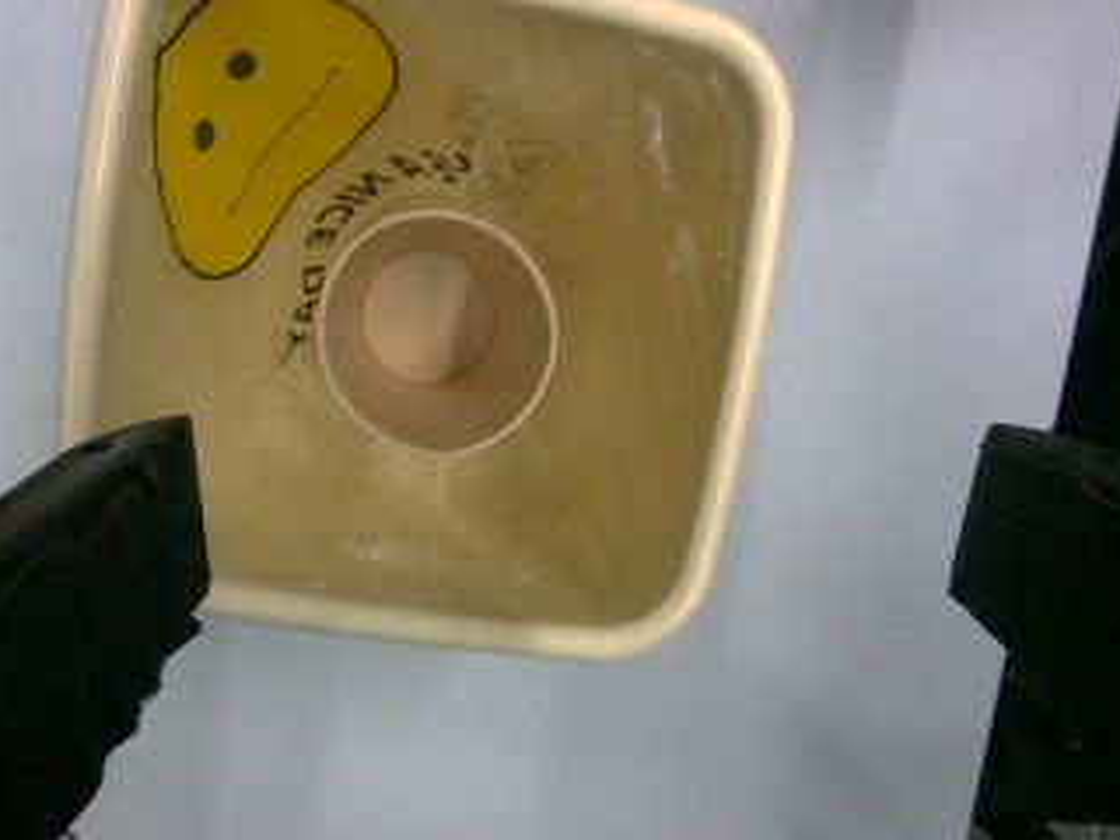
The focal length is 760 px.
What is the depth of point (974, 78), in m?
0.32
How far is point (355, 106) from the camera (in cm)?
21.3
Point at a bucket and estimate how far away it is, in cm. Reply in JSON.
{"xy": [677, 579], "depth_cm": 18.5}
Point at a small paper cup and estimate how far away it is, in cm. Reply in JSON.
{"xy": [439, 355], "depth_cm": 30.0}
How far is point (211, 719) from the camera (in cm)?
33.0
